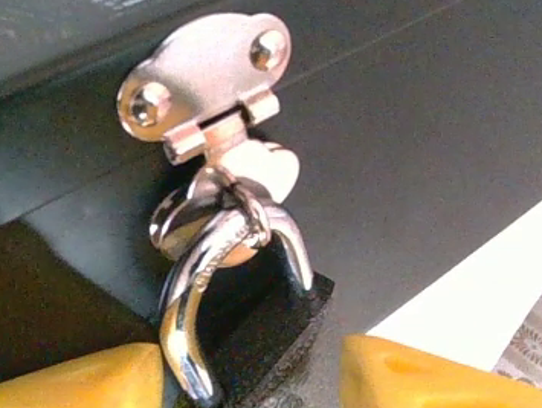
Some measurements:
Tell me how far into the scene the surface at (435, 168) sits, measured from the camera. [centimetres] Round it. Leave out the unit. 12
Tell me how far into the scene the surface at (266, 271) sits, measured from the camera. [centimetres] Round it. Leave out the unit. 10
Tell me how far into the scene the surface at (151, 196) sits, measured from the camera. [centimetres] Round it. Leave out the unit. 8
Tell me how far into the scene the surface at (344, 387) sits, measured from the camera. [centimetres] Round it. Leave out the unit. 9
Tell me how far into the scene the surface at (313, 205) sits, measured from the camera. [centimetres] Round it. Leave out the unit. 10
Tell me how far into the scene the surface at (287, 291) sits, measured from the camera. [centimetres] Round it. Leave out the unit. 10
